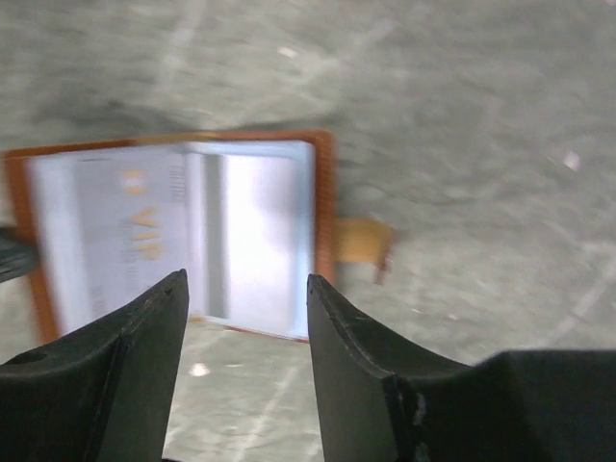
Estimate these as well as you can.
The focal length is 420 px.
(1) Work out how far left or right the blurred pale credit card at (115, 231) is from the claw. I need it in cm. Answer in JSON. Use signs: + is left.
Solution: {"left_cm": 6.3}
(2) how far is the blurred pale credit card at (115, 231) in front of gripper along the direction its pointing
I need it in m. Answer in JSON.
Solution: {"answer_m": 0.044}
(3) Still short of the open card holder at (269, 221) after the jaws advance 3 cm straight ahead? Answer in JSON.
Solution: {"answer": true}
